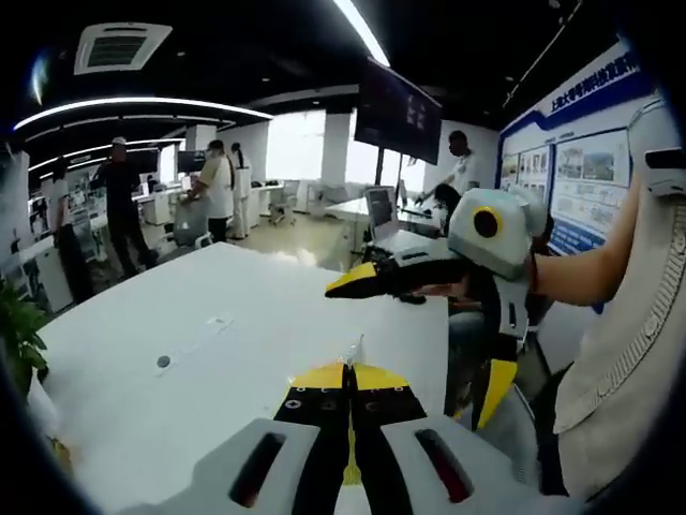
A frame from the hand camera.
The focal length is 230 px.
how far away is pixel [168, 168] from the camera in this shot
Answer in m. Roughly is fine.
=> 4.80 m
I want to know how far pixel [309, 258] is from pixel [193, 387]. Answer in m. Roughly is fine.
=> 2.83 m
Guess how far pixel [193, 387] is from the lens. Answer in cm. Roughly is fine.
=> 34 cm
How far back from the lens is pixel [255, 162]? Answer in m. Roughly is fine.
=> 5.41 m
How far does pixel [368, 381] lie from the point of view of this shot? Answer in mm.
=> 83 mm
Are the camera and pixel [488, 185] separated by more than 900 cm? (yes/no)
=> no
